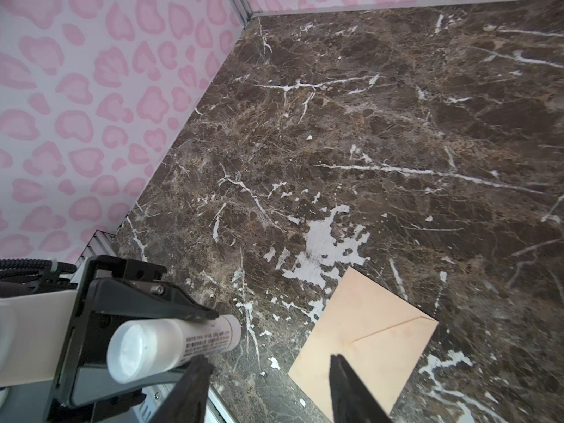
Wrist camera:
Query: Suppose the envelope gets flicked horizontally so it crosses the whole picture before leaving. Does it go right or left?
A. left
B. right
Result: A
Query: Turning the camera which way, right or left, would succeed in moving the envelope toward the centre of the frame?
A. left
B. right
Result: B
